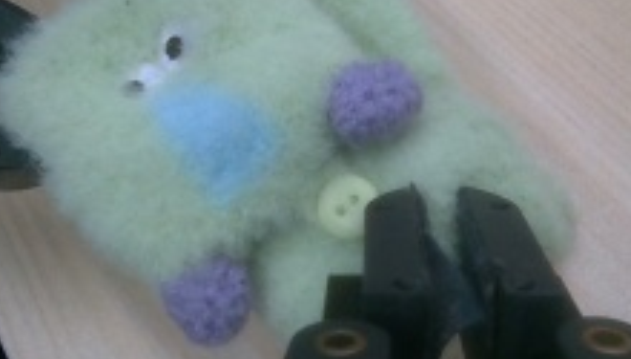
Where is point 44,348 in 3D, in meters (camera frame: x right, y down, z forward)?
(-0.066, 0.042, 0.159)

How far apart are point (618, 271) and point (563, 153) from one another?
3.0cm

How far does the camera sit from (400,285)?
0.242 ft

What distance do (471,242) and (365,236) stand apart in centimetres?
1.5

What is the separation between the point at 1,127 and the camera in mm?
112

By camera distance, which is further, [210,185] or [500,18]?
[500,18]

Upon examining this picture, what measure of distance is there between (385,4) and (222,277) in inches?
2.22

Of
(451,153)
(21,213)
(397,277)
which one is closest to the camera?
(397,277)

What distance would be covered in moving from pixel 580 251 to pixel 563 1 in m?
0.069

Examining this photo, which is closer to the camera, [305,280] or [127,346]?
[305,280]

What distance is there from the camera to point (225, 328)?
3.93 inches

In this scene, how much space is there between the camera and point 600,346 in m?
0.065

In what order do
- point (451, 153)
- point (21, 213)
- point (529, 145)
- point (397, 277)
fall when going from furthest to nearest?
point (21, 213), point (529, 145), point (451, 153), point (397, 277)

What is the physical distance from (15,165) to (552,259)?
0.106m

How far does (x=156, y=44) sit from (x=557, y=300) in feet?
0.233

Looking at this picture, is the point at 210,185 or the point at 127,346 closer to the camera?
the point at 210,185

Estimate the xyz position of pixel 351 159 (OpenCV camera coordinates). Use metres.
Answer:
(0.006, -0.003, 0.095)

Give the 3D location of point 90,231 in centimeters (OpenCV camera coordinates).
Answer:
(-3.3, 0.8, 9.7)

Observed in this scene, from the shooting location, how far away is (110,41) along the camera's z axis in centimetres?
10.4

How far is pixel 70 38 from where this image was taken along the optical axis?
10.7 cm

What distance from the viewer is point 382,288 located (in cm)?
7.3

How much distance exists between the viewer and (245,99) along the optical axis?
92 mm

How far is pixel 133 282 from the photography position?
16.0 centimetres
